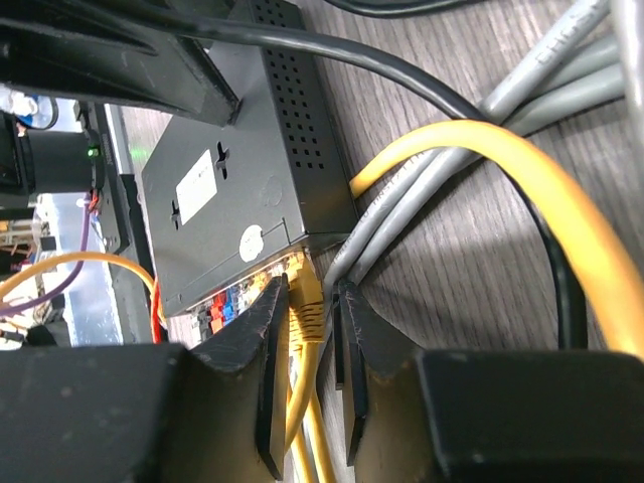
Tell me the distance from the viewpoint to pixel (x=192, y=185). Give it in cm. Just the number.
19.0
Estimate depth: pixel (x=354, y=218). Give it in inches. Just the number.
5.6
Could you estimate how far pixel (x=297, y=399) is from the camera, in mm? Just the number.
154
